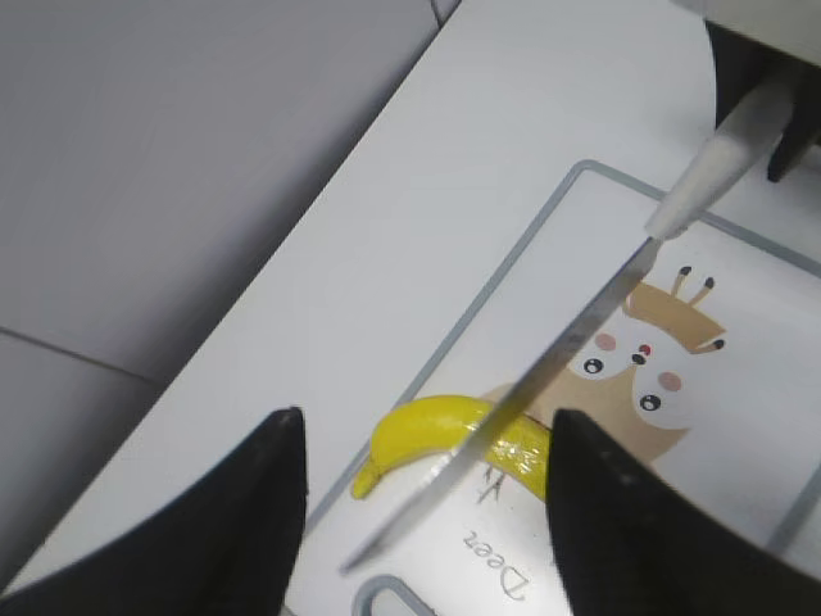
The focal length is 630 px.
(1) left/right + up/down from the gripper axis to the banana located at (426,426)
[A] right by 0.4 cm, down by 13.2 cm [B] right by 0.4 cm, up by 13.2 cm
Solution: A
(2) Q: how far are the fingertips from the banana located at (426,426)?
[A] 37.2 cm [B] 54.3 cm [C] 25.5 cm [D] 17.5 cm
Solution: C
